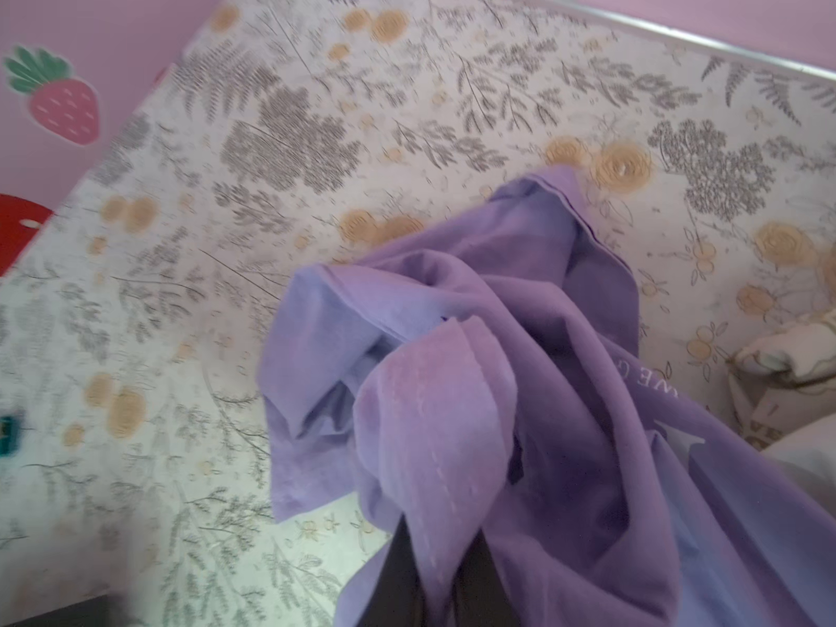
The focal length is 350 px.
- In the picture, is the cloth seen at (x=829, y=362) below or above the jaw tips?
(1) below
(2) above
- 2
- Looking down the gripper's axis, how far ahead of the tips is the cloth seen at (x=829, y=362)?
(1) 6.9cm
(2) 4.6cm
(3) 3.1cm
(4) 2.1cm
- 1
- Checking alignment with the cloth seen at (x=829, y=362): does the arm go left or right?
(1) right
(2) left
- 1
